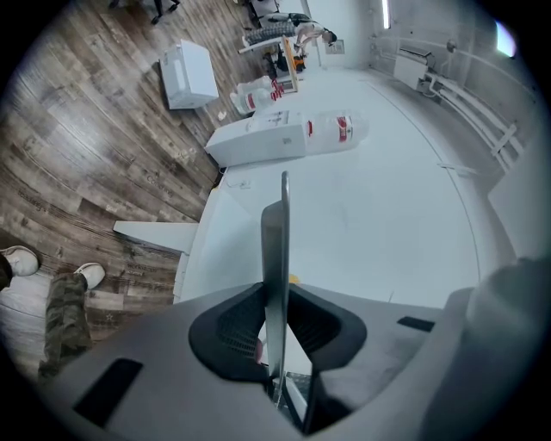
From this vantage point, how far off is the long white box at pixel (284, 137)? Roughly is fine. 83 cm
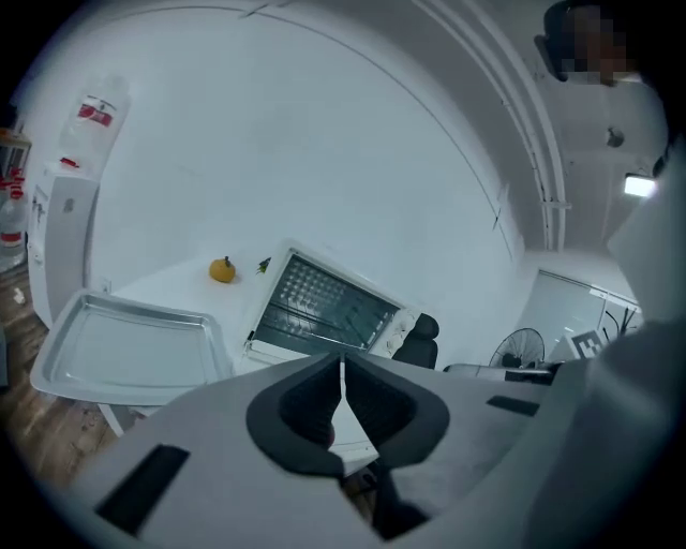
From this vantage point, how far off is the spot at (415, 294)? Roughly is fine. 99 cm
